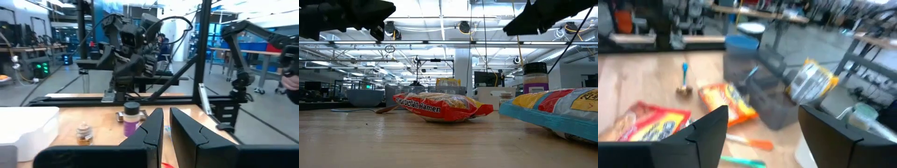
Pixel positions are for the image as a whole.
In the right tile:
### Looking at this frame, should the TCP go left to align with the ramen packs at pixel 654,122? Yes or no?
yes

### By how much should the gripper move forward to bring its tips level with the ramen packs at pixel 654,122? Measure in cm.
around 13.8 centimeters

